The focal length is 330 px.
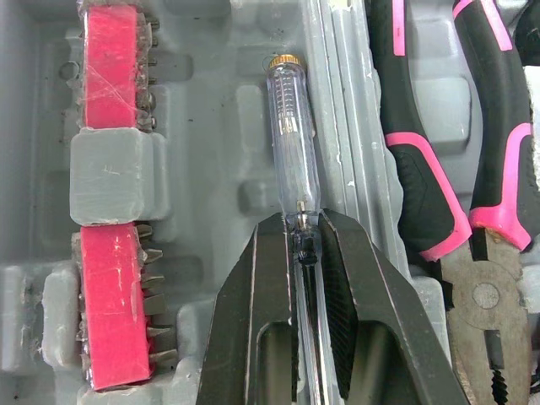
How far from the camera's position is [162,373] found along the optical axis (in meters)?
0.090

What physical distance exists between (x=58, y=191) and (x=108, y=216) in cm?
3.9

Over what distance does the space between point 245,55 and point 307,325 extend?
0.097 m

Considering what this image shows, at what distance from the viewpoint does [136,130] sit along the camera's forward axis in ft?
0.314

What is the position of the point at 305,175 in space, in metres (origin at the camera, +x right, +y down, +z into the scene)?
(0.010, -0.008, 0.097)

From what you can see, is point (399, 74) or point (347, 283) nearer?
point (347, 283)

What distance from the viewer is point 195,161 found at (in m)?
0.116

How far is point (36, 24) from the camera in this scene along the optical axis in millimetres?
116

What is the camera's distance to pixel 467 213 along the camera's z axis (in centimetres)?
11.9

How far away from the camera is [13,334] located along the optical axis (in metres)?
0.090

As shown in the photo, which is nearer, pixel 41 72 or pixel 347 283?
pixel 347 283

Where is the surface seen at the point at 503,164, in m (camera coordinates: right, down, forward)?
(0.074, -0.013, 0.104)

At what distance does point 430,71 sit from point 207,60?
8.6 centimetres

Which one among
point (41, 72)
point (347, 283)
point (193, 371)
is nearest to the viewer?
point (347, 283)

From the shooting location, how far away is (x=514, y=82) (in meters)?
0.108

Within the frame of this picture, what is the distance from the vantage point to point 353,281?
0.064 m

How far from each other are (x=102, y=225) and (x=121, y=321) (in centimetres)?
2.7
